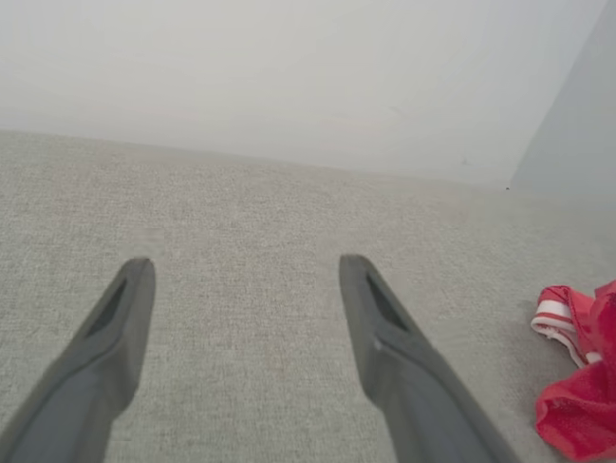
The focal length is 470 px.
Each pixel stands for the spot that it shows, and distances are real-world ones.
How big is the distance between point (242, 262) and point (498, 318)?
16.9 centimetres

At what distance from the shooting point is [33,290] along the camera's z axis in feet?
0.77

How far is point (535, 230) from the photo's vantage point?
0.44 meters

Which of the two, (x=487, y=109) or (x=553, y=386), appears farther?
(x=487, y=109)

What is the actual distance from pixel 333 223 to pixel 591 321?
0.17 meters

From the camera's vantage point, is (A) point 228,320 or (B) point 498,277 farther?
(B) point 498,277

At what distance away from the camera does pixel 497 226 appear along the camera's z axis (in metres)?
0.43

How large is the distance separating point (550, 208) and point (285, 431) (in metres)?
0.41

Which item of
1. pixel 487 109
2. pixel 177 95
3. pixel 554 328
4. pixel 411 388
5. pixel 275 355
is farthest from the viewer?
pixel 487 109

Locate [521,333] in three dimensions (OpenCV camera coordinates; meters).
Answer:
(0.135, 0.064, 0.304)

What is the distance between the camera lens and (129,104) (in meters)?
0.58

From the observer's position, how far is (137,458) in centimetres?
18.0

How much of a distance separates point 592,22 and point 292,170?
0.55m

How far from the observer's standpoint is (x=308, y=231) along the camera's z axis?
0.34m

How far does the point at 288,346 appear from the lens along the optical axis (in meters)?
0.25

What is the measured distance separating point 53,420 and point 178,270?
21.4 cm

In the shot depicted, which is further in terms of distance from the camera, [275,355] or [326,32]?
[326,32]

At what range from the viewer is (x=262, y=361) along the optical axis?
0.768 feet

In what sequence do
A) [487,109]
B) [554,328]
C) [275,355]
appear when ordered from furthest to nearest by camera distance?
[487,109] > [554,328] > [275,355]

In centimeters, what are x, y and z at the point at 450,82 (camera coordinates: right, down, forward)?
(20.8, -21.7, 68.7)

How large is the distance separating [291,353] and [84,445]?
183mm

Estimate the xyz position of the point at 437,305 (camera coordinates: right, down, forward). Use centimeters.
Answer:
(8.3, 4.7, 30.4)

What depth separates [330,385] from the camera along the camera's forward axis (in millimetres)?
234
